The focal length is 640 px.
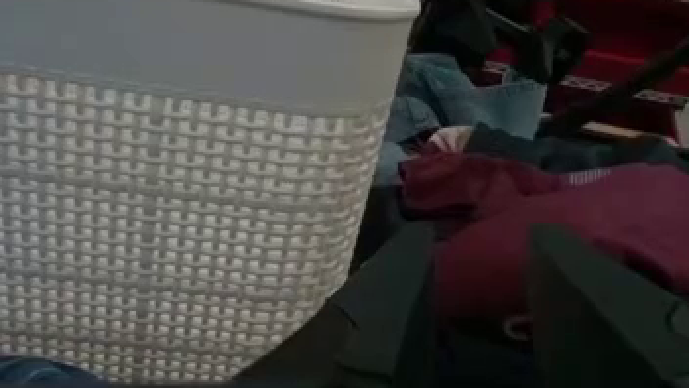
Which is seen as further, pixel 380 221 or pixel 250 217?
pixel 380 221

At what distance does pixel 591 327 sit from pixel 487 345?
0.202 m

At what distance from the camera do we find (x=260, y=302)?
17.0 centimetres

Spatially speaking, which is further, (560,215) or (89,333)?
(560,215)

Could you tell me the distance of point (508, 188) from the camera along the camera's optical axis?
0.999 feet

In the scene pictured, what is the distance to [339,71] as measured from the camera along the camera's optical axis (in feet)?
0.467

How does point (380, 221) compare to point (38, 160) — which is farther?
point (380, 221)

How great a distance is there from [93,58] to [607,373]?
0.391 ft

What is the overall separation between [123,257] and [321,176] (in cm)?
5.3

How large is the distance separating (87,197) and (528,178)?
21.6cm

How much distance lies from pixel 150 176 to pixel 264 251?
0.032 metres

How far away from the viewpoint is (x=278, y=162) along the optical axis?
152 mm

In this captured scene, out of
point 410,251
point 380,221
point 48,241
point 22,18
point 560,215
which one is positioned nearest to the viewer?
point 410,251

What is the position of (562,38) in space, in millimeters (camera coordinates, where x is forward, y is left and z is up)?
(546, -196, 140)

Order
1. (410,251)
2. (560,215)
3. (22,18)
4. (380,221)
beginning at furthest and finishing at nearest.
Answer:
(380,221) → (560,215) → (22,18) → (410,251)

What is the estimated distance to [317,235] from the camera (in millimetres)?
163

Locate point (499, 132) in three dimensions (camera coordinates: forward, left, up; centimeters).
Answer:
(51.1, -12.7, 5.0)

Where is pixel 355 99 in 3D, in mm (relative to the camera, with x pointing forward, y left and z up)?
(148, -3, 22)

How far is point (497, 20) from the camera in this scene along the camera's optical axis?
1.741 ft

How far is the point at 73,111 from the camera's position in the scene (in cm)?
14.8

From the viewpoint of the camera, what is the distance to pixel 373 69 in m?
0.146

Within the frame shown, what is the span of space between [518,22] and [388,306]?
531mm

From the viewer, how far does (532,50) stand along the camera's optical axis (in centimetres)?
54.9
